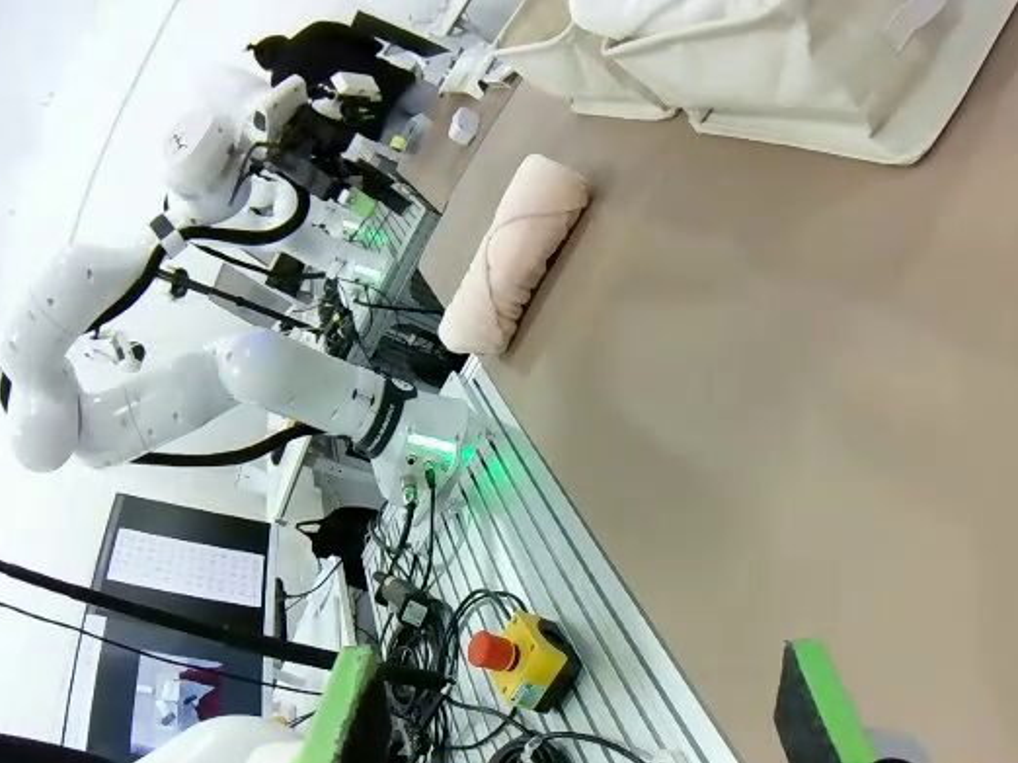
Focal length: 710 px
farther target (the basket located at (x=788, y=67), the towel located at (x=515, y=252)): the towel
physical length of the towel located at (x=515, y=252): 0.219 metres
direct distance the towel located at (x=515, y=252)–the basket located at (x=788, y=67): 0.380 metres
